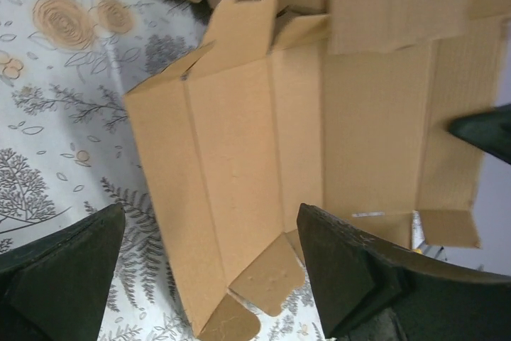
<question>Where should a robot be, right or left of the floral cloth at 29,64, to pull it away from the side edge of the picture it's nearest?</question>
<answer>right</answer>
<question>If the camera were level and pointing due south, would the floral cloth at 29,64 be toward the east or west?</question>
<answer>east</answer>
